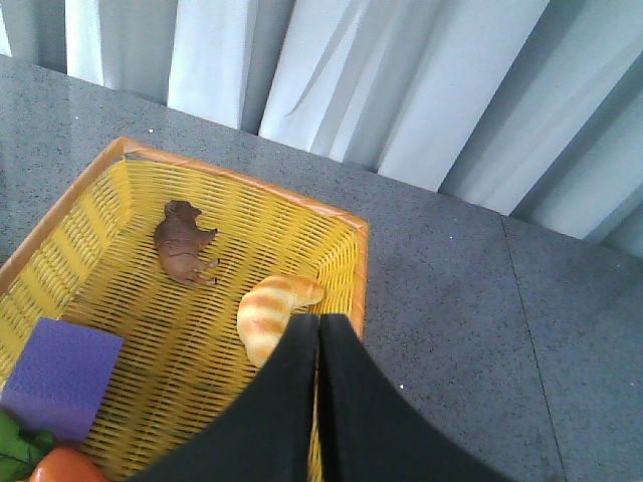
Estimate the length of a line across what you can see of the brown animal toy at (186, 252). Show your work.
True size ≈ 8.8 cm
Edges: (183, 201), (188, 285)
Size in the image = sqrt((188 - 183)^2 + (285 - 201)^2) = 84 px
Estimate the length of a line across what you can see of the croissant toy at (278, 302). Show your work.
True size ≈ 9.2 cm
Edges: (242, 342), (302, 276)
Size in the image = sqrt((302 - 242)^2 + (342 - 276)^2) = 89 px
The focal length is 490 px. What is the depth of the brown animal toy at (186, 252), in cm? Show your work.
Depth = focal length * true size / size in the image = 490 * 8.8 / 84 = 51.3 cm
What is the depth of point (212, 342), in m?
0.46
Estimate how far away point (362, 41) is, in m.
0.59
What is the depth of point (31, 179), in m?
0.54
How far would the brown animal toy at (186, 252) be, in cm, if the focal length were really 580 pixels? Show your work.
Depth = focal length * true size / size in the image = 580 * 8.8 / 84 = 60.8 cm
